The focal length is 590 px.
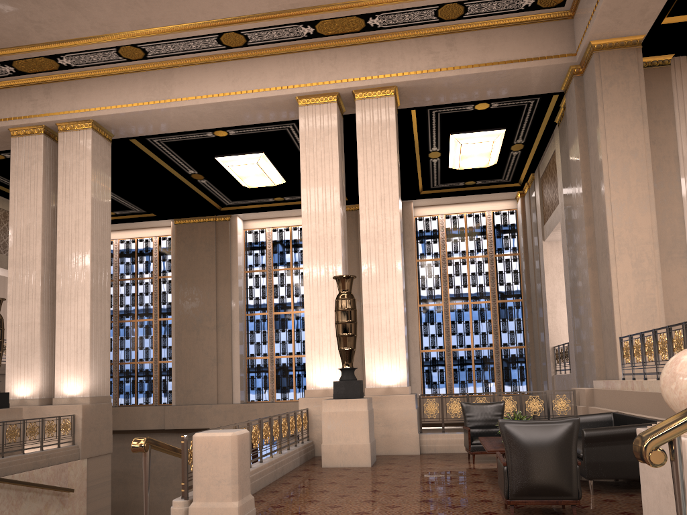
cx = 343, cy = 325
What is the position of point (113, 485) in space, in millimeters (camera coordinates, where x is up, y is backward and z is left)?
(-4869, -17998, 7017)

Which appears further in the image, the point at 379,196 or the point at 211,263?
the point at 211,263

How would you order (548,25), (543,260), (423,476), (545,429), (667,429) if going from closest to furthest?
(667,429)
(545,429)
(423,476)
(548,25)
(543,260)

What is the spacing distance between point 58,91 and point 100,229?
2.71 m

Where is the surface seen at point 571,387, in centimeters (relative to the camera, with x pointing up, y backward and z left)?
(-128, -1221, -472)

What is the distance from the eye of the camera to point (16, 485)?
28.4 ft

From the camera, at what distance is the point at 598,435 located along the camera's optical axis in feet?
19.0

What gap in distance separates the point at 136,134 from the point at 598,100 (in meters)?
8.64

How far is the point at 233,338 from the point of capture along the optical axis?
1757cm

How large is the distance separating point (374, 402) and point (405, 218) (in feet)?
28.4

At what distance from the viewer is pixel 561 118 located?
11.7m

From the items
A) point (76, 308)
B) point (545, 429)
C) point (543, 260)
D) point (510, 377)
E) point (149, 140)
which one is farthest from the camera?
point (510, 377)

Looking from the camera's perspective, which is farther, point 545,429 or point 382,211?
point 382,211

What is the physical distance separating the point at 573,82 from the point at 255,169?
727cm

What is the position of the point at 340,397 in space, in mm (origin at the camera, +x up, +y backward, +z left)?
(-1057, -8591, 44)

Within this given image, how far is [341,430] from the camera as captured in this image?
27.6 feet

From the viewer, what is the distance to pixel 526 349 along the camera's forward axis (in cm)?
1674

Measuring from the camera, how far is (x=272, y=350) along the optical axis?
58.8 ft

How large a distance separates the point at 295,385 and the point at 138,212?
7053 mm

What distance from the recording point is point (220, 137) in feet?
41.4

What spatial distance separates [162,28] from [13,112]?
12.1ft

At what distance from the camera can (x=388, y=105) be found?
410 inches

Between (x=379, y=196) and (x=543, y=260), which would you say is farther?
(x=543, y=260)
